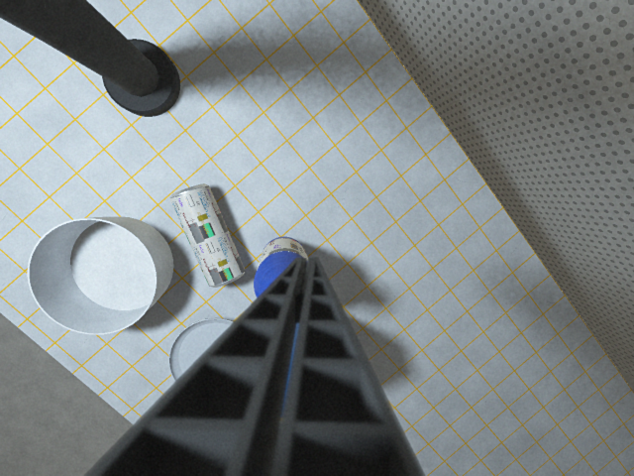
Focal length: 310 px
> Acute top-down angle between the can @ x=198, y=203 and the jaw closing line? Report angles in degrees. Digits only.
69
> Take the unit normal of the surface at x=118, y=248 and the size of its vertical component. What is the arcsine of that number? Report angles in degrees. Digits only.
90
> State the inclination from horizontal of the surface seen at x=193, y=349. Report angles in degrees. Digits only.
0
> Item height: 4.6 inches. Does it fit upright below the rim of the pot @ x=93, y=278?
no
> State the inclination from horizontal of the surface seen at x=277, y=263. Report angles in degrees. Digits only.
62
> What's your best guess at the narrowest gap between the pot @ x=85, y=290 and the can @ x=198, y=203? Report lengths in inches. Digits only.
1.4
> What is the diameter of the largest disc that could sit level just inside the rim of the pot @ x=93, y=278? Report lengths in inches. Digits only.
5.5
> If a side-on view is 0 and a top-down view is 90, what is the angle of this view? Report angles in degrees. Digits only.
79
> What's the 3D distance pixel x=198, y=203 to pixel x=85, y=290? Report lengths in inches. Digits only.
8.5
